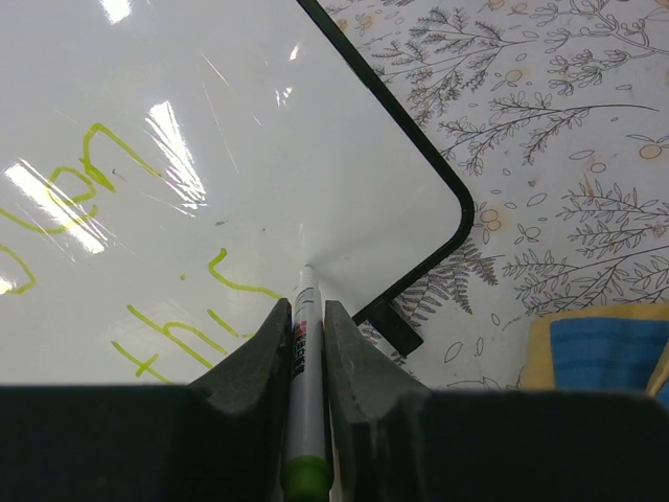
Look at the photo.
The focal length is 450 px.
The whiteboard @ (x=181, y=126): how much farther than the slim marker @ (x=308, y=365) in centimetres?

Approx. 7 centimeters

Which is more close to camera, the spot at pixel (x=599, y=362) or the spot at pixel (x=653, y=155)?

The spot at pixel (x=599, y=362)

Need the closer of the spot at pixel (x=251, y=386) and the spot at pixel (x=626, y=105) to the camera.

The spot at pixel (x=251, y=386)

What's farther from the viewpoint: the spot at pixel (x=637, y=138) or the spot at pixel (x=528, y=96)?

The spot at pixel (x=528, y=96)

